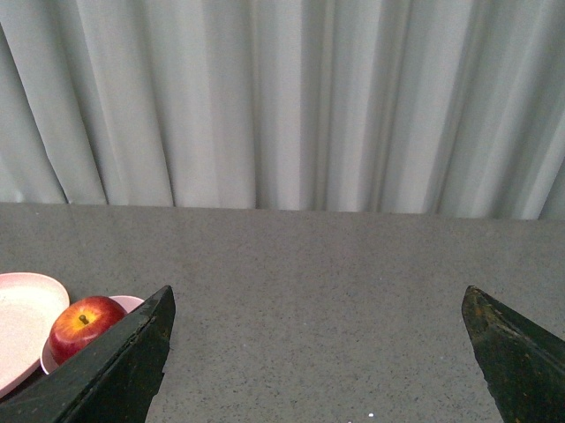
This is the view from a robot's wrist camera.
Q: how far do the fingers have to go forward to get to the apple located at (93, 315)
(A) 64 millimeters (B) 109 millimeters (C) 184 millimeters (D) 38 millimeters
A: C
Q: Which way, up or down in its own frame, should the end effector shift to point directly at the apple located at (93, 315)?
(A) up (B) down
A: B
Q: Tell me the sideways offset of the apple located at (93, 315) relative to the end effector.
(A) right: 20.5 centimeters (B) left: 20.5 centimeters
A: B
